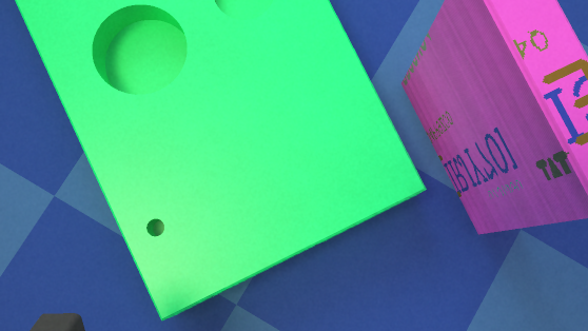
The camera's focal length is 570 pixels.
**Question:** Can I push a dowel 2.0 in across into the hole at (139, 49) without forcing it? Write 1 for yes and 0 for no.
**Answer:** 0

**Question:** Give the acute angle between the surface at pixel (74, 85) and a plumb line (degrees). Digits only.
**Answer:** 90

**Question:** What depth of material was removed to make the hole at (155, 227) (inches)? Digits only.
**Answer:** 0.2

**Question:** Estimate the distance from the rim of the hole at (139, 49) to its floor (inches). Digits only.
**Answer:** 0.4

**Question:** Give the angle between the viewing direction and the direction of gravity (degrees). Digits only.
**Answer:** 10

